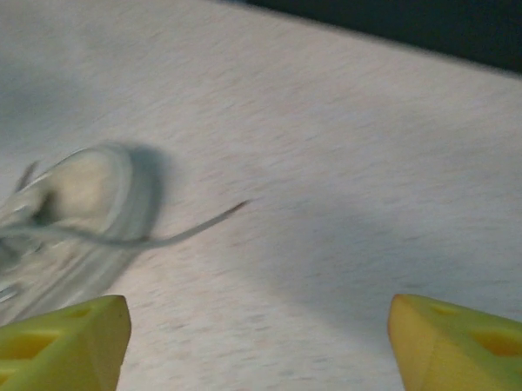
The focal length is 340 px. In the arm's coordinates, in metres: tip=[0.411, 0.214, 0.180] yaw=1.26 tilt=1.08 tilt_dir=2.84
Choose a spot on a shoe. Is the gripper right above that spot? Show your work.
Shoe: pixel (97, 193)
Where the gripper would land: (262, 379)
Error right in the picture ≈ -0.127 m
Error up in the picture ≈ 0.123 m
Picture right, in the arm's axes = (cos(yaw), sin(yaw)) = (cos(1.26), sin(1.26)) = (0.306, 0.952)
Picture up, in the arm's axes = (-sin(yaw), cos(yaw)) = (-0.952, 0.306)
Move = error right * picture right + error up * picture up = -0.127 * (0.306, 0.952) + 0.123 * (-0.952, 0.306) = (-0.156, -0.083) m
New position = tip + move = (0.411, 0.214) + (-0.156, -0.083) = (0.255, 0.131) m
Length of the move = sqrt((-0.156)^2 + (-0.083)^2) = 0.177 m
Lined up (within 0.02 m)? 0.177 >= 0.02, so no
